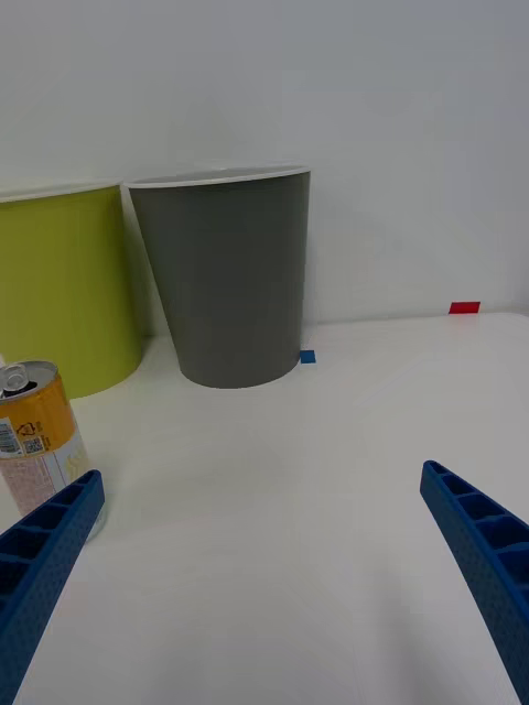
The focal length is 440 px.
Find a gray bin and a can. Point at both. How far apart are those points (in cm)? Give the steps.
Gray bin: at (228, 270), depth ≈ 43.1 cm
Can: at (41, 444), depth ≈ 27.2 cm
Gap in the image plane ≈ 17.7 cm
Depth gap = 43.1 − 27.2 = 15.9 cm
Straight-line distance = √(gap in the image plane² + depth gap²) = √(17.7² + 15.9²) = 23.8 cm
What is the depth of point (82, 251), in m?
0.45
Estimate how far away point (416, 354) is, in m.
0.55
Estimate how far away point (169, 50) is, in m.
0.51
